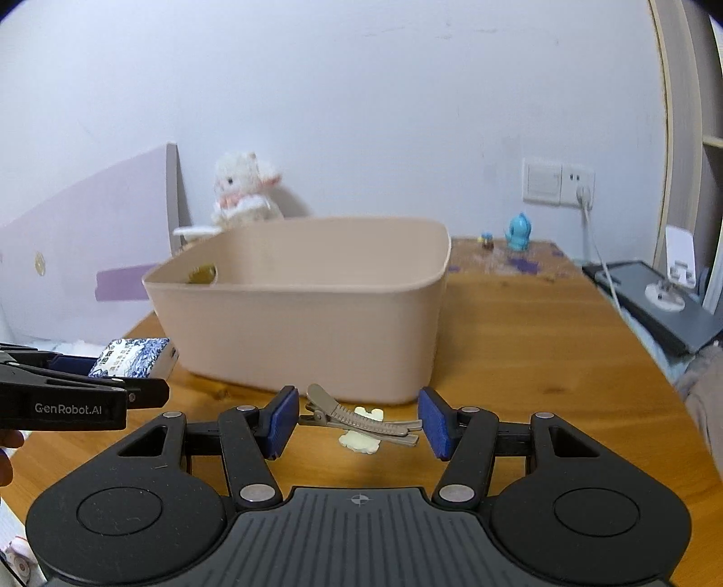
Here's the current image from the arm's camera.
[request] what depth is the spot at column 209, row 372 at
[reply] 0.308m.
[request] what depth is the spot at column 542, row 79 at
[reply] 0.480m.
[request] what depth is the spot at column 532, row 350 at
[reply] 0.338m.
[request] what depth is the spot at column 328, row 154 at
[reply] 0.642m.
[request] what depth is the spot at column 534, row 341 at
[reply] 0.350m.
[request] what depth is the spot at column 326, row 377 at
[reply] 0.269m.
